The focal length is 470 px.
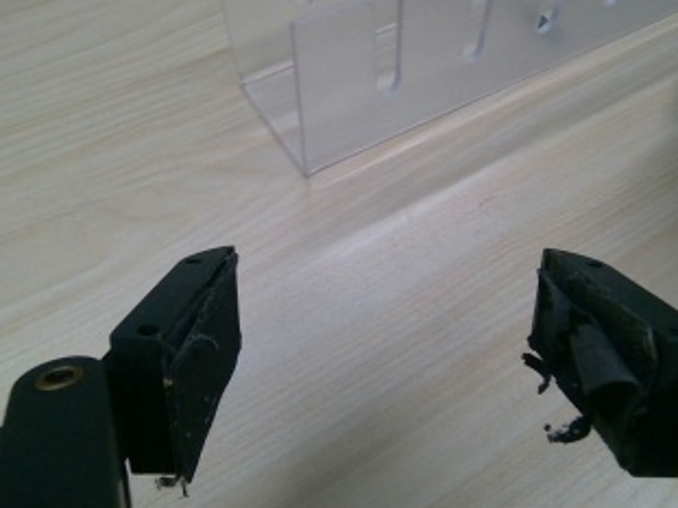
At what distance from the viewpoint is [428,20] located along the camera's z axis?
164 mm

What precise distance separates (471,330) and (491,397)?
2.3cm

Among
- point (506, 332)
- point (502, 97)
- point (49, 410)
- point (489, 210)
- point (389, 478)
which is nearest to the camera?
point (49, 410)

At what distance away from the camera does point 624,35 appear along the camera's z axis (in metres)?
0.24

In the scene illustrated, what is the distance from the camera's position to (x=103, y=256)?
0.17 meters

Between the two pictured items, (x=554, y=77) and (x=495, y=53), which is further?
(x=554, y=77)

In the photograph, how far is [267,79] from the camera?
220 mm

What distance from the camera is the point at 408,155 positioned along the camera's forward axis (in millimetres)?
199

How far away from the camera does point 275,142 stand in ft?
0.67

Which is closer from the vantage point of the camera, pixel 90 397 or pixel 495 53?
pixel 90 397

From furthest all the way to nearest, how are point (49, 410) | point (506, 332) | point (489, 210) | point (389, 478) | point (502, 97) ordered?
point (502, 97) > point (489, 210) > point (506, 332) > point (389, 478) > point (49, 410)

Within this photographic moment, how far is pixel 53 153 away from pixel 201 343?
0.16 metres

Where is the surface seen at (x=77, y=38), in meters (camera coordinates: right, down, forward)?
(-0.131, -0.108, 0.239)

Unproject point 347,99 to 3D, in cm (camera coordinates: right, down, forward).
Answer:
(0.3, -5.7, 17.3)

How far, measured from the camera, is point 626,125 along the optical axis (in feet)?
0.68

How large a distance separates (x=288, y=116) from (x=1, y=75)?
0.459 ft

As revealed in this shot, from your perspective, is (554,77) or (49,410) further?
(554,77)

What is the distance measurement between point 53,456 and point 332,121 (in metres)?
0.15

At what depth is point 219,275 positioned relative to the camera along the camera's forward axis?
9.3 centimetres

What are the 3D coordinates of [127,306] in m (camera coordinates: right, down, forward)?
(-0.073, 0.018, 0.164)

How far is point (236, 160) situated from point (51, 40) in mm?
128

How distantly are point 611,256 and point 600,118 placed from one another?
0.241ft

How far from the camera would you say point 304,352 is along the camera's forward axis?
15.6cm
